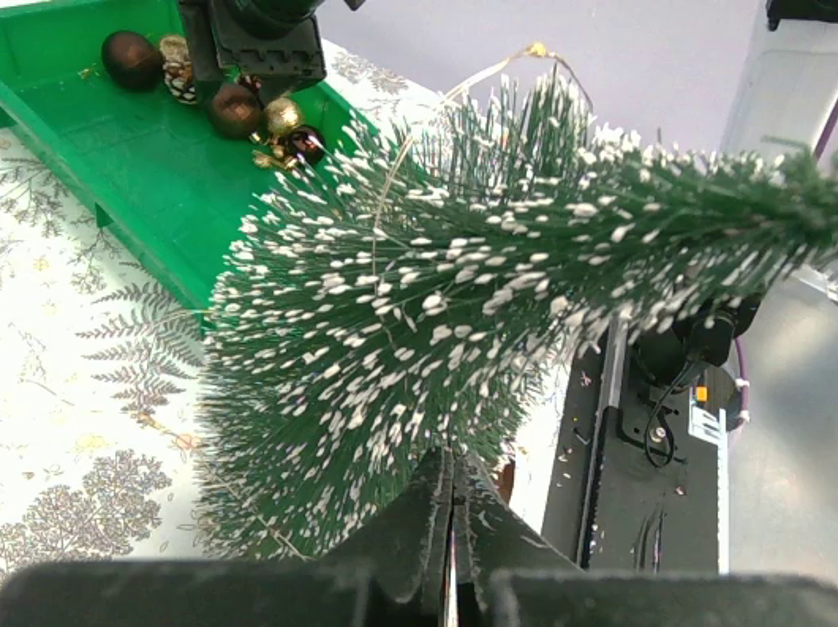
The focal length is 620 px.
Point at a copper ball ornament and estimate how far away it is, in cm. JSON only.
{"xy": [132, 62], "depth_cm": 53.9}
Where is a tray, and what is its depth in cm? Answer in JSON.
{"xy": [143, 158], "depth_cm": 53.1}
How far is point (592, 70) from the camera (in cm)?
71.3
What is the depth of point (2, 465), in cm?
37.8
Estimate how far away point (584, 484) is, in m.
0.530
